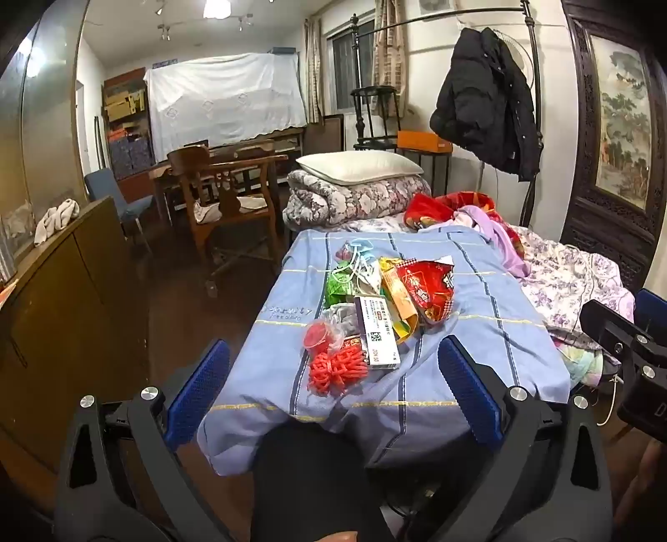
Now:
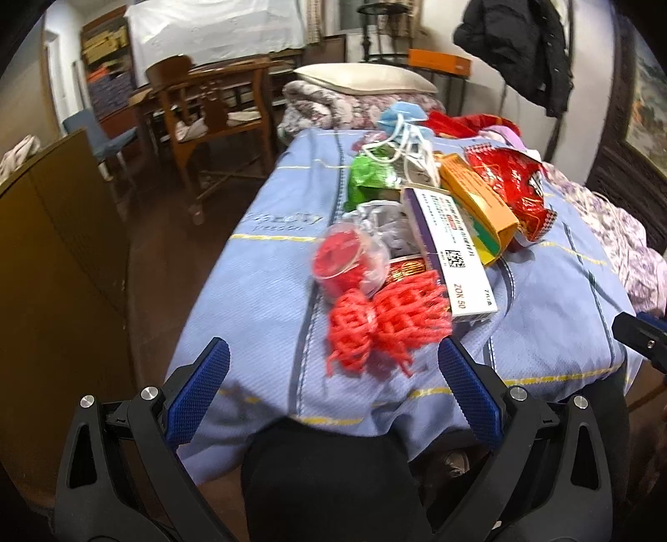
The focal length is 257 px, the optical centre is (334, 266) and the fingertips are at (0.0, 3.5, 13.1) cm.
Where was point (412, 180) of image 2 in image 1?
[362, 290]
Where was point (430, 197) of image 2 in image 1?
[368, 302]
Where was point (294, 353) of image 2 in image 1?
[293, 384]
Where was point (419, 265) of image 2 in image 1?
[360, 339]
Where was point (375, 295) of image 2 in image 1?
[331, 355]
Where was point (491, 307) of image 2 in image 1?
[396, 361]
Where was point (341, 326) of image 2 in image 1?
[315, 369]
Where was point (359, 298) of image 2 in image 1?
[325, 356]
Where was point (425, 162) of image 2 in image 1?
[370, 277]
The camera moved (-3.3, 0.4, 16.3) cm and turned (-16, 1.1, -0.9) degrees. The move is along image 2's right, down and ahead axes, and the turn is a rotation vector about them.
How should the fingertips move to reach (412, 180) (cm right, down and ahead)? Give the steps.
In image 1: (362, 290)
Lens distortion: too large to triangulate
Depth ≈ 20.7 cm
Right of the camera ≈ 6.7 cm
Down from the camera ≈ -7.4 cm
From the fingertips = (right, down, depth) - fingertips = (6.7, -7.4, 20.7) - (0.0, 3.5, 13.1) = (6.7, -10.9, 7.6) cm
Would the fingertips close on that exact spot? no
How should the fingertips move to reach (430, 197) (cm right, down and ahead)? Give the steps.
In image 1: (368, 302)
Lens distortion: too large to triangulate
Depth ≈ 18.0 cm
Right of the camera ≈ 7.2 cm
Down from the camera ≈ -5.2 cm
From the fingertips = (right, down, depth) - fingertips = (7.2, -5.2, 18.0) - (0.0, 3.5, 13.1) = (7.2, -8.7, 4.9) cm
Would the fingertips close on that exact spot? no
